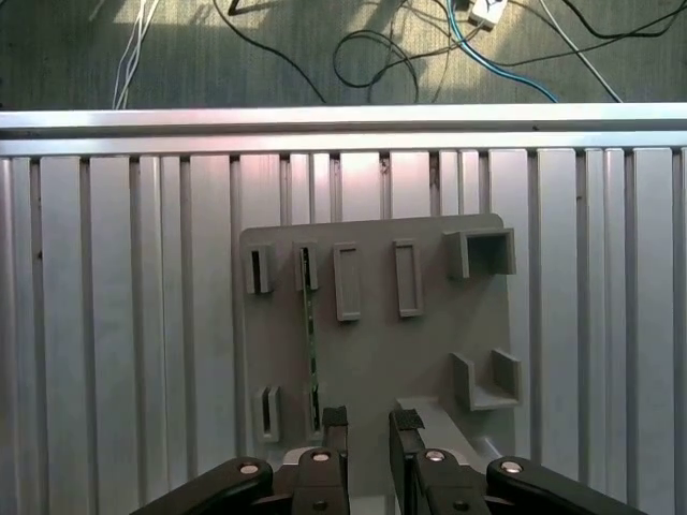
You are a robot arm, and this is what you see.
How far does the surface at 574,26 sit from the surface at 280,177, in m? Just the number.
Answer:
1.244
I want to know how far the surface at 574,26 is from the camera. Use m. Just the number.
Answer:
1.179
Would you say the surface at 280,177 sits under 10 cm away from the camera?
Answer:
no
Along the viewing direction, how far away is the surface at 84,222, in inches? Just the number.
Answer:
13.3
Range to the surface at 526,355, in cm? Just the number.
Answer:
34.1
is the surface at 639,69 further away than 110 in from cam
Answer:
no
